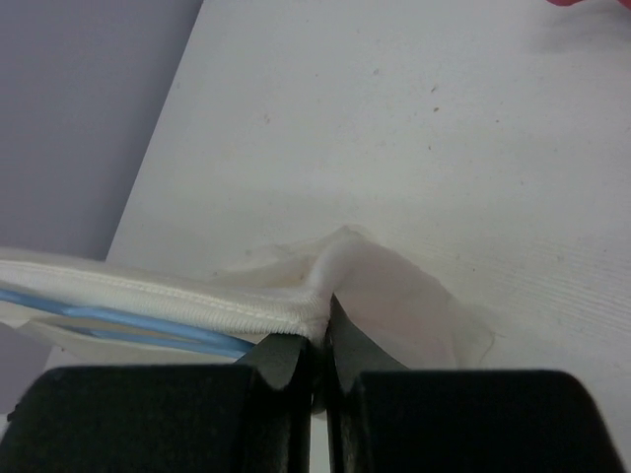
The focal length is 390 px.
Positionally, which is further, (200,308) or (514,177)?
(514,177)

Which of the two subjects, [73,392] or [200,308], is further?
[200,308]

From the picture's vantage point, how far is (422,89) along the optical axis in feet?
1.51

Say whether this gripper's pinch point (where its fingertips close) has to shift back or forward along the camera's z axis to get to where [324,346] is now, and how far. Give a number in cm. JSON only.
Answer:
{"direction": "back", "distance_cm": 5.3}

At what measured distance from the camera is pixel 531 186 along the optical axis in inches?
14.61

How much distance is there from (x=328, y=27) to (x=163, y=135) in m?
0.38

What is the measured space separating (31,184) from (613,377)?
85.4cm

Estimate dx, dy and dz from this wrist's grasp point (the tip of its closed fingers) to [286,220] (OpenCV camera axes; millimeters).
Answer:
(-49, -48, 379)

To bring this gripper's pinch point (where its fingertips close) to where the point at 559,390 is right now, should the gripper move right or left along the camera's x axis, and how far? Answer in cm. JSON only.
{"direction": "right", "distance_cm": 2.1}

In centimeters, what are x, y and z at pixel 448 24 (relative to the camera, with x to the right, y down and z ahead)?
(15.0, -26.3, 46.2)

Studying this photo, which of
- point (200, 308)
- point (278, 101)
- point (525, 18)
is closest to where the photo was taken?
point (200, 308)

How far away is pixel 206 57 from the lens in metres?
0.73

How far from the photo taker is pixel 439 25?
0.47 metres

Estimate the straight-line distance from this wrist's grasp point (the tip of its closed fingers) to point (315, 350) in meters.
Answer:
0.06

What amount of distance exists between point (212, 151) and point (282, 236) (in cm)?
23.4

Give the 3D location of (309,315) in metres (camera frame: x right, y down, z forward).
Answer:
(-0.004, 0.021, 0.113)

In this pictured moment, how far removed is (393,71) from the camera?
489 millimetres

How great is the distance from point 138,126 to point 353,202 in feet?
1.81

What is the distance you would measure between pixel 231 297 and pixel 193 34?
81.9 cm

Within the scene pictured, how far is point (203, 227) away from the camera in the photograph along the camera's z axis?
61.9cm

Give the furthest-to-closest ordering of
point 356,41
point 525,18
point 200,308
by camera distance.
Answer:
point 356,41 → point 525,18 → point 200,308

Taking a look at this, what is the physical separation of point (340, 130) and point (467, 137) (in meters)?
0.17

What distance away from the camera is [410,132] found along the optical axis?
1.498 feet

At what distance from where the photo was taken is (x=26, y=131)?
0.65 metres

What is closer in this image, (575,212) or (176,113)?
(575,212)

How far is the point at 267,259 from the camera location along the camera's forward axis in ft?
1.73

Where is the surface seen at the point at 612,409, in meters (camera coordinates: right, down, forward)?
(0.228, 0.131, 0.302)
